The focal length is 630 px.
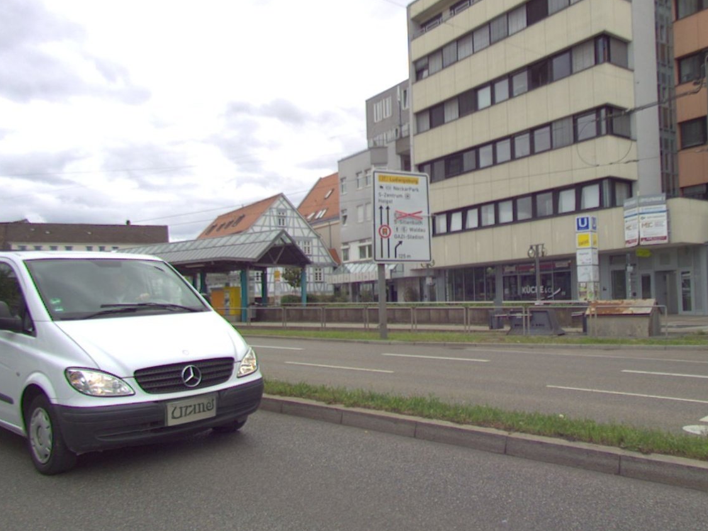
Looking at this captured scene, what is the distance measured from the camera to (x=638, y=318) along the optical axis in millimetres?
17726

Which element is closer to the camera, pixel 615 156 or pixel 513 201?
pixel 615 156

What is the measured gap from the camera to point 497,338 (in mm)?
21189

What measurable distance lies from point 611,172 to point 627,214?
282 cm

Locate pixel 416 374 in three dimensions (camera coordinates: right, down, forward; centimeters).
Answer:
(115, 194, 1138)

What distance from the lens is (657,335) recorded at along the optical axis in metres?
17.9

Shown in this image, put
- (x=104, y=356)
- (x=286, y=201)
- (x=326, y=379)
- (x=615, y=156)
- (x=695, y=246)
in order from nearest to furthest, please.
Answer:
(x=104, y=356), (x=326, y=379), (x=695, y=246), (x=615, y=156), (x=286, y=201)

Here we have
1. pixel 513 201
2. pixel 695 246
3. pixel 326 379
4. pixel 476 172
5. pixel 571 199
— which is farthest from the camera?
pixel 476 172

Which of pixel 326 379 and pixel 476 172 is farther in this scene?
pixel 476 172

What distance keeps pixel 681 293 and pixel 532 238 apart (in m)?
9.02

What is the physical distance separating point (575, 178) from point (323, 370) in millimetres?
26264

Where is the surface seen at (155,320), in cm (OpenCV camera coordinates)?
(-193, 53, 637)

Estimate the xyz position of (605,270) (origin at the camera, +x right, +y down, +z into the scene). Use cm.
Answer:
(1442, 30, 3476)

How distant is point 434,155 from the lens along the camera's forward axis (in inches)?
1764

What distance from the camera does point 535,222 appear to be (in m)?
36.8

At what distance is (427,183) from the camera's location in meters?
21.2

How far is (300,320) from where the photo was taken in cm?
3376

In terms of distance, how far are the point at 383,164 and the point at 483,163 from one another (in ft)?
39.2

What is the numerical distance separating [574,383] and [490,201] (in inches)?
1229

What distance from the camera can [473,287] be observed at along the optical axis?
44257mm

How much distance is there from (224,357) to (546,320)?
15494 mm

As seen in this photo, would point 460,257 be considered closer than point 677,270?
No

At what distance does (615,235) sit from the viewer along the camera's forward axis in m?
31.7
